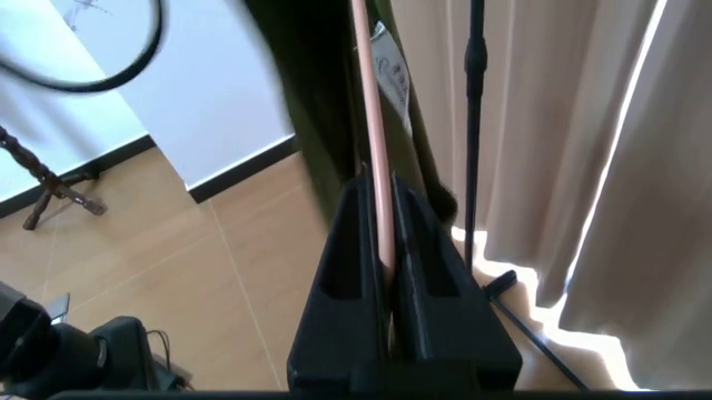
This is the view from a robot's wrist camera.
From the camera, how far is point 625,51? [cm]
Approximately 50.8 cm.
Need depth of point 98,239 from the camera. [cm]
Approximately 186.2 cm.
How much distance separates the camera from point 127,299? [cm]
Approximately 151.8 cm.
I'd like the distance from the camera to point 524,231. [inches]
Approximately 36.2 in.
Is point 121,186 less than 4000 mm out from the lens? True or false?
True.
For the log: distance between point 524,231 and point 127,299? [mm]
Approximately 1562 mm.
